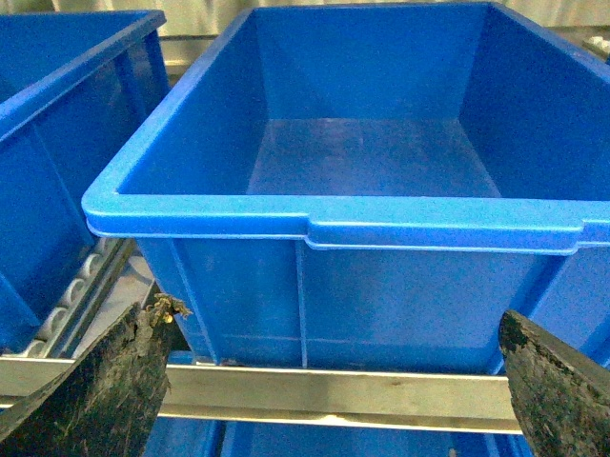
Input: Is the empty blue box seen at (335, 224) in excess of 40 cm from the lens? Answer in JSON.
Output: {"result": false}
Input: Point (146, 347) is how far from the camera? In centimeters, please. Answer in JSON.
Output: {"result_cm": 8.4}
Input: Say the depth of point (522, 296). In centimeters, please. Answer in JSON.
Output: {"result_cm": 20.8}
